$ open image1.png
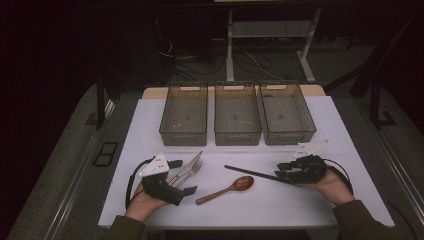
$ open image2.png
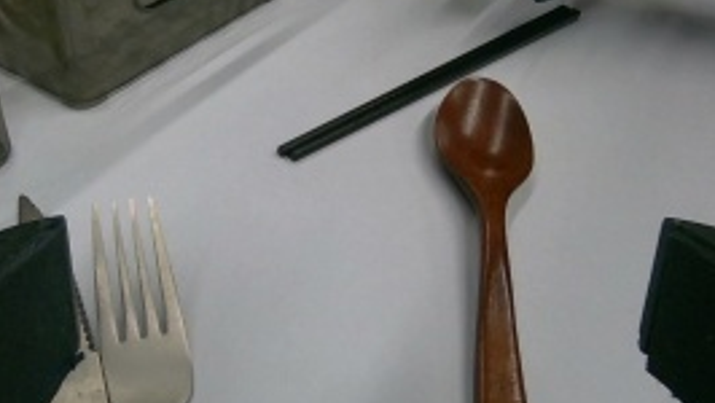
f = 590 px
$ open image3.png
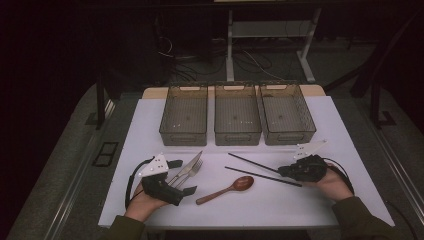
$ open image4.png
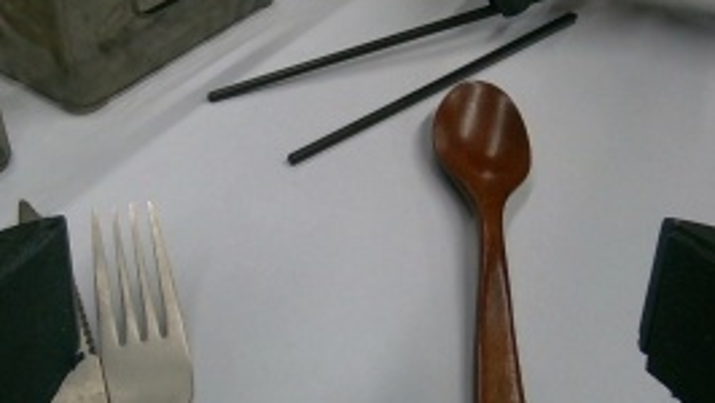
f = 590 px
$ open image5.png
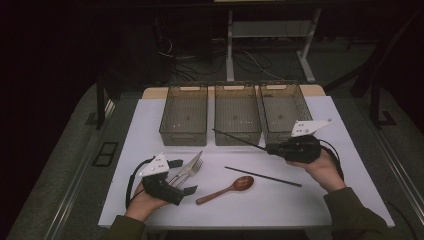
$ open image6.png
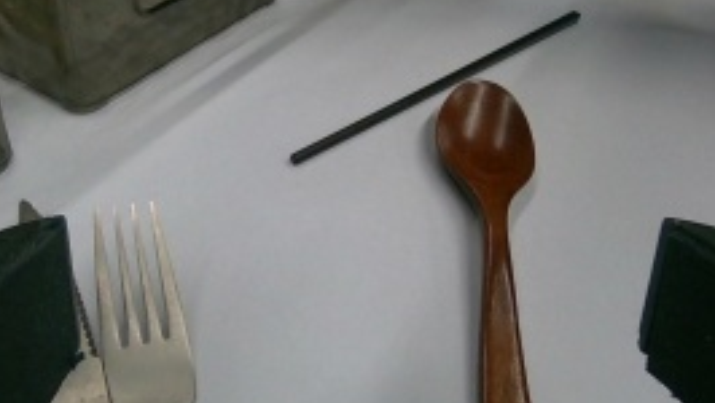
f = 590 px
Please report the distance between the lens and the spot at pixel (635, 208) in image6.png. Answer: ~25.4 centimetres.
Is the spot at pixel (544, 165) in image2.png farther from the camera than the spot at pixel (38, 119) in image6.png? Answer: Yes.
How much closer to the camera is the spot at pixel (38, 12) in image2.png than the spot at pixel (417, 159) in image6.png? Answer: 4.6 centimetres.
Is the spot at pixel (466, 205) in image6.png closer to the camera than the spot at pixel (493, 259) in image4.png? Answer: No.
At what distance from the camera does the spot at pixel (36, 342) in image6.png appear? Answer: ~6.9 centimetres.
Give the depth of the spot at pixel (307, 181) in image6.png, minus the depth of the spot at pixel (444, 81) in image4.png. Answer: -6.8 centimetres.
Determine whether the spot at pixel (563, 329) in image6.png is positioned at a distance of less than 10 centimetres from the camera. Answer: No.
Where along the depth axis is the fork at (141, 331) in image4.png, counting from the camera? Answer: ~17.2 centimetres.
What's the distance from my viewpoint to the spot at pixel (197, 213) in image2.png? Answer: ~20.6 centimetres.
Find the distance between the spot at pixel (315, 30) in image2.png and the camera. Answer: ~31.1 centimetres.
